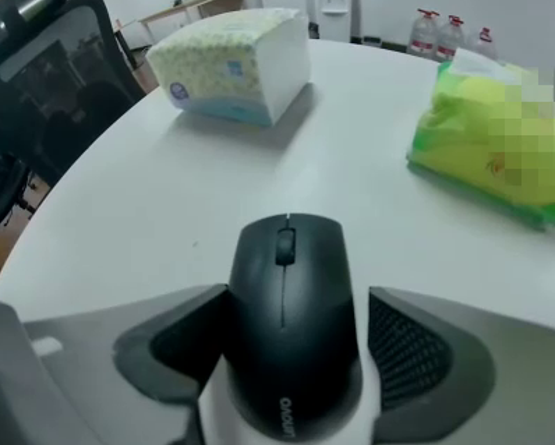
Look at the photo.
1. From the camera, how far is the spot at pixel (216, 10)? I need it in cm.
From the look of it, the spot at pixel (216, 10) is 202.7 centimetres from the camera.
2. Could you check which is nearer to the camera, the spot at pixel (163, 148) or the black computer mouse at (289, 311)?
Of the spot at pixel (163, 148) and the black computer mouse at (289, 311), the lower depth value goes to the black computer mouse at (289, 311).
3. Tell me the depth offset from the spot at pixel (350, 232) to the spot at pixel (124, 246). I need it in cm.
The spot at pixel (124, 246) is more remote from the camera than the spot at pixel (350, 232) by 2.9 centimetres.
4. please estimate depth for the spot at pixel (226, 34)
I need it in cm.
The spot at pixel (226, 34) has a depth from the camera of 11.6 centimetres.
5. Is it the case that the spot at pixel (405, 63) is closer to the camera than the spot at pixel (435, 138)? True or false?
false
